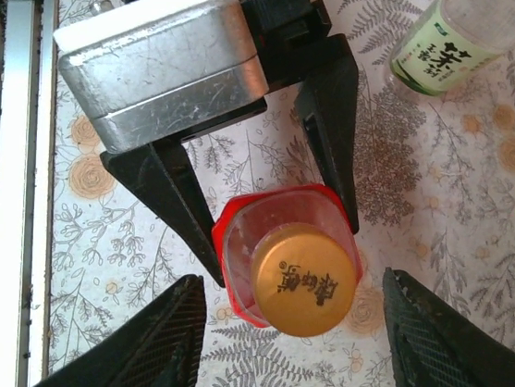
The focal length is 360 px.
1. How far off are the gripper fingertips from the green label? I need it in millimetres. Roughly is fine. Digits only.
242
